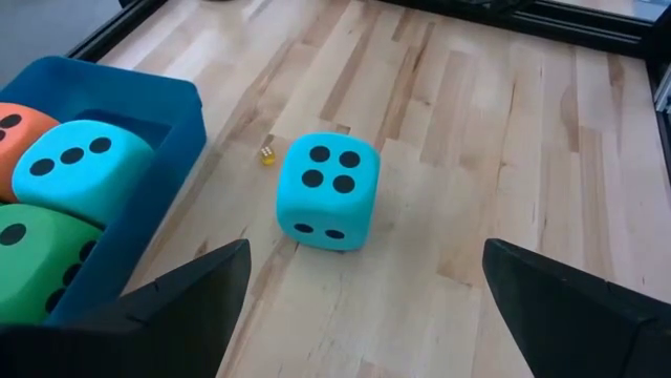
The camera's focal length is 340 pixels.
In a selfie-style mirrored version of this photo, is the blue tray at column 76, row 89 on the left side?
no

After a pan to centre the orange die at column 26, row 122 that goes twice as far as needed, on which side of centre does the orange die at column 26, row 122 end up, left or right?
right

